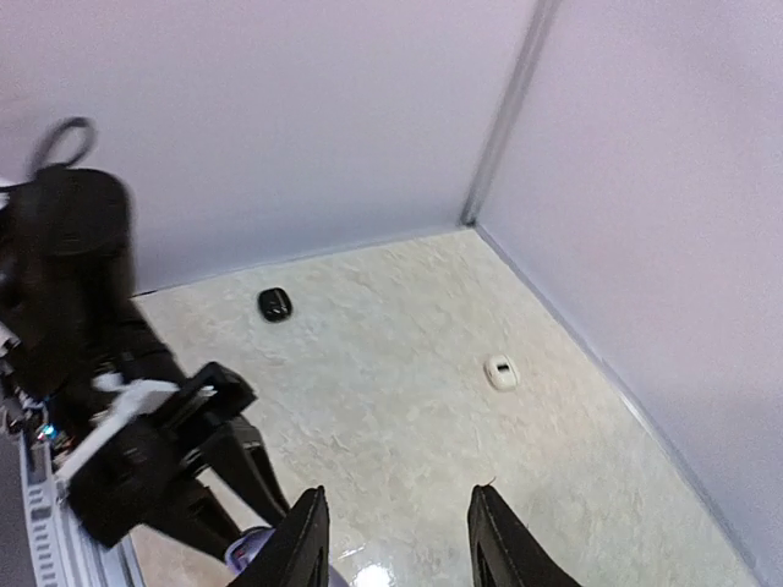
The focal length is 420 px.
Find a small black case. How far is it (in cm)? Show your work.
Location: (275, 303)
Edge pixels: (260, 312), (289, 297)
Size in the image = √((289 − 260)² + (312 − 297)²) = 33 px
Physical size ≈ 4.7 cm
Distance = focal length × physical size ÷ size in the image = 420 × 4.7 ÷ 33 = 59.8 cm
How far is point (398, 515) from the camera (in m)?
0.415
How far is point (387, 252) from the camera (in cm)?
73.2
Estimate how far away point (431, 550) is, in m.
0.391
